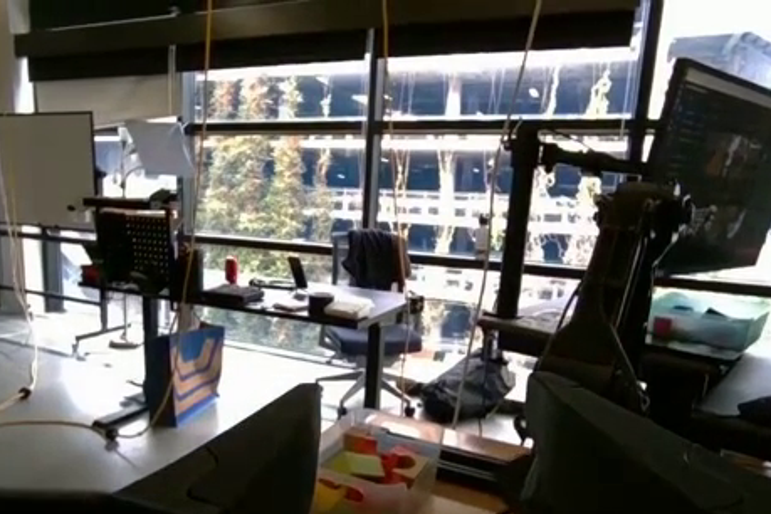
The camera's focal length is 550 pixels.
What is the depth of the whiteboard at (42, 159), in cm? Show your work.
Actual span ≈ 73.3 cm
Edge pixels: (40, 113), (45, 225)
Span in pixels = √((45 - 40)² + (225 - 113)²) = 112 px
Distance from the camera = focal length · actual span / span in pixels = 550 · 73.3 / 112 = 360.0 cm
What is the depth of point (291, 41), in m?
3.533
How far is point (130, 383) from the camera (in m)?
3.551
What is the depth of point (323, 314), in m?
2.252
